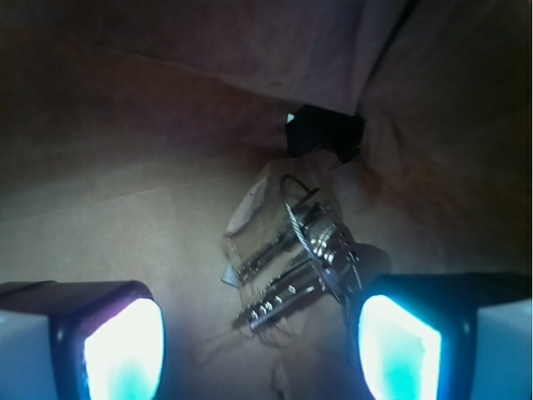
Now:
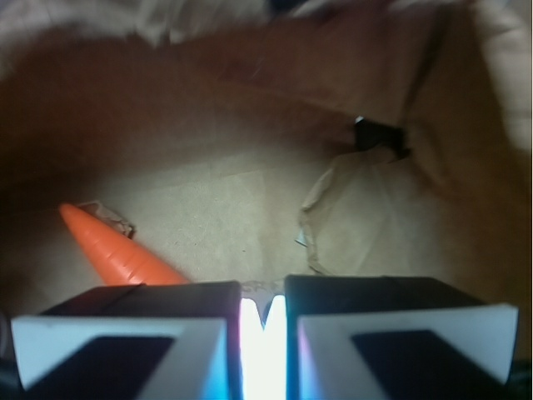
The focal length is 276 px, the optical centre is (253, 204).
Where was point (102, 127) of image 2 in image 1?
out of view
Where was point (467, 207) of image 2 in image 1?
[430, 215]
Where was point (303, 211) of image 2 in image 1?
[229, 237]
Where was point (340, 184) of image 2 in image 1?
[274, 199]
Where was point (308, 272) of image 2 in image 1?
[244, 323]
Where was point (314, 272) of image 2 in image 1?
[252, 323]
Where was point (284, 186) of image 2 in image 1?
[201, 206]
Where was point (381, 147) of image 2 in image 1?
[320, 151]
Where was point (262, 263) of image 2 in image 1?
[177, 321]
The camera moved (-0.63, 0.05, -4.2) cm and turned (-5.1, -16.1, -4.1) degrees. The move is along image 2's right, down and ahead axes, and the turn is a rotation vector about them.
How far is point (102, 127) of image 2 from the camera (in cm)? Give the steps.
Same point in image 1: out of view, so can't triangulate
Depth by eye ≈ 13.6 cm
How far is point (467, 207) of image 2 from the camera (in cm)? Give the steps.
Same point in image 1: (430, 215)
Lens distortion: too large to triangulate
Depth by eye ≈ 12.1 cm
